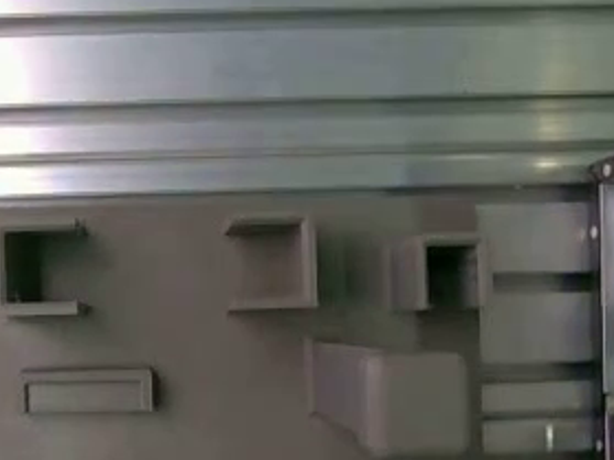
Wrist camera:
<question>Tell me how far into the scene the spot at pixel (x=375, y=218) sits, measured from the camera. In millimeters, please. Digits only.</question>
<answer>392</answer>
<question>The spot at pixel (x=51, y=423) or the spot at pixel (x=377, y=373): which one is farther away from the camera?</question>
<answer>spot at pixel (x=51, y=423)</answer>
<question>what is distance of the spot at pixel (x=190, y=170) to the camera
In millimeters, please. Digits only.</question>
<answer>386</answer>
